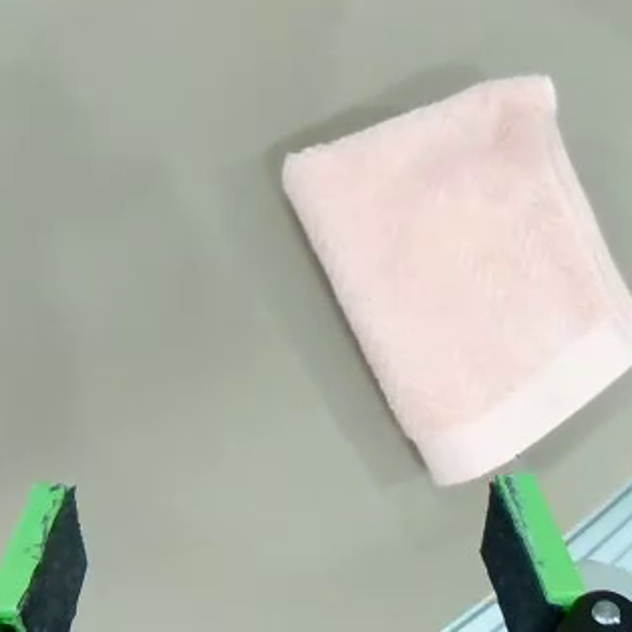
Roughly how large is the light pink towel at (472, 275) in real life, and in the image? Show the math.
Physical size ≈ 23.9 cm
Edge pixels: (409, 113), (537, 439)
Size in the image = √((537 - 409)² + (439 - 113)²) = 350 px
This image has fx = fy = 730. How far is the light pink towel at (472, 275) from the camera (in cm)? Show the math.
Depth = focal length · physical size / size in the image = 730 · 23.9 / 350 = 49.8 cm
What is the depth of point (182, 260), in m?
0.498
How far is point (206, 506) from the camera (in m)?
0.481
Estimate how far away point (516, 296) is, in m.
0.491
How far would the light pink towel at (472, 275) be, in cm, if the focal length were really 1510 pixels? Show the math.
Depth = focal length · physical size / size in the image = 1510 · 23.9 / 350 = 103.1 cm
